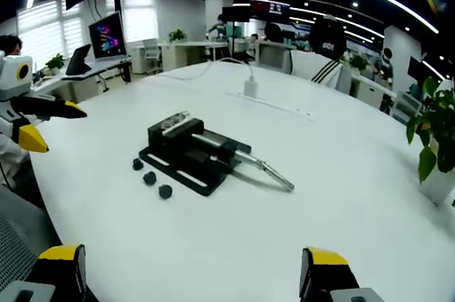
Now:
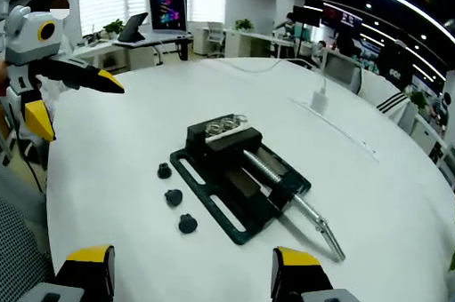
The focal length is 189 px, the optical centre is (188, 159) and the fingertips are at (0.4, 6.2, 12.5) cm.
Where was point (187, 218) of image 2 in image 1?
[164, 187]
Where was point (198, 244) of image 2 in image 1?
[175, 203]
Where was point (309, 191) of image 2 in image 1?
[251, 152]
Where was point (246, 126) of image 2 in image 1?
[190, 118]
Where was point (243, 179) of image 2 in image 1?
[196, 153]
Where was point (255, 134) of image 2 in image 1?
[197, 122]
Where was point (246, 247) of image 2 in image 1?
[211, 196]
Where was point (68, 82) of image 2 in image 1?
[39, 115]
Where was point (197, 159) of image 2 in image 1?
[159, 150]
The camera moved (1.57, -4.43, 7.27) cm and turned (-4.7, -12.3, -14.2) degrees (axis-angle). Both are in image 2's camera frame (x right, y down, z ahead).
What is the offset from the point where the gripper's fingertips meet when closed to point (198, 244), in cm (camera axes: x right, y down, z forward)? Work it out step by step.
In image 1: (175, 203)
Lens distortion: too large to triangulate
Depth ≈ 16.9 cm
Right of the camera ≈ 0.9 cm
Down from the camera ≈ 8.2 cm
From the fingertips = (right, down, depth) - fingertips = (0.9, 8.2, 16.9) - (0.4, 6.2, 12.5) = (0.5, 2.0, 4.4) cm
Between the fingers? no
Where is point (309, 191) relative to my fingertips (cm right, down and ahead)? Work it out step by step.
In image 1: (251, 152)
Lens distortion: too large to triangulate
Depth ≈ 21.6 cm
Right of the camera ≈ 16.3 cm
Down from the camera ≈ 4.3 cm
From the fingertips = (right, down, depth) - fingertips = (16.3, 4.3, 21.6) - (0.4, 6.2, 12.5) = (15.9, -1.9, 9.1) cm
Between the fingers? no
